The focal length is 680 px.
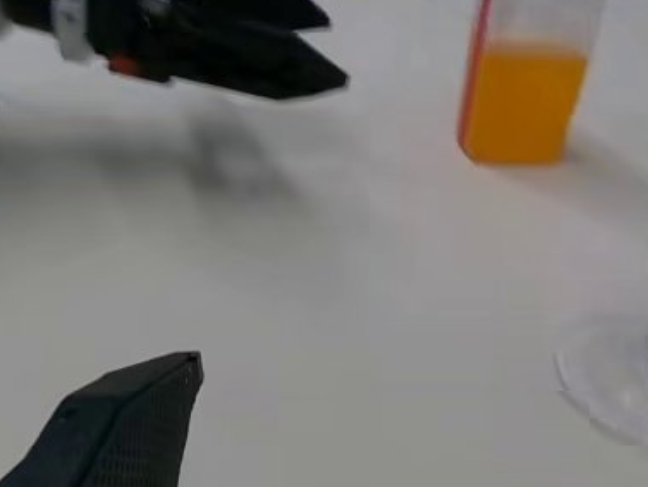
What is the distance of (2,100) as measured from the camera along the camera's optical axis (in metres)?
0.411

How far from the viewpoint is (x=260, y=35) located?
1.004 feet

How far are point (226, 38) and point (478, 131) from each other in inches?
5.56

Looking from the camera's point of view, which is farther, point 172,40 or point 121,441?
point 172,40

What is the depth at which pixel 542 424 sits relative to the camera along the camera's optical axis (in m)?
0.217

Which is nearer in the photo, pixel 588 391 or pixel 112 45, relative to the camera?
pixel 588 391

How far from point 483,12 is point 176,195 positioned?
0.175m

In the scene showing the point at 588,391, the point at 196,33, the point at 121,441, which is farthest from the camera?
the point at 196,33

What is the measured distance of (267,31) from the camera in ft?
1.007

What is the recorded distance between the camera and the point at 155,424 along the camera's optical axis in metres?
0.082

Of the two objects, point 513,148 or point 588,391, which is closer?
point 588,391

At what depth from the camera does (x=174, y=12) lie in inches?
11.79

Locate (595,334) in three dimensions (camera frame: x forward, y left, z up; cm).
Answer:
(24.8, -10.3, -3.4)

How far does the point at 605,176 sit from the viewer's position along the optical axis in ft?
1.237

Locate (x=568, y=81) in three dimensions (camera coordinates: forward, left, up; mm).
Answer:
(353, -127, 83)

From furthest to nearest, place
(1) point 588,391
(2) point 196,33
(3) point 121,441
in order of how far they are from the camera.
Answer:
1. (2) point 196,33
2. (1) point 588,391
3. (3) point 121,441

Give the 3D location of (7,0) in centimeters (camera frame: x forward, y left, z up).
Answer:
(31.1, 13.6, 10.4)

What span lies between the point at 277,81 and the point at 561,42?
14.4 centimetres

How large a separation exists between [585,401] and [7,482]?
194 mm

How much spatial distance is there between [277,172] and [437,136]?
4.06 inches

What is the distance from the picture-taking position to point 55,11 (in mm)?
302

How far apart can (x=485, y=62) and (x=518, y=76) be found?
0.019 metres

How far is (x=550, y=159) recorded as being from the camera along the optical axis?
37.4cm
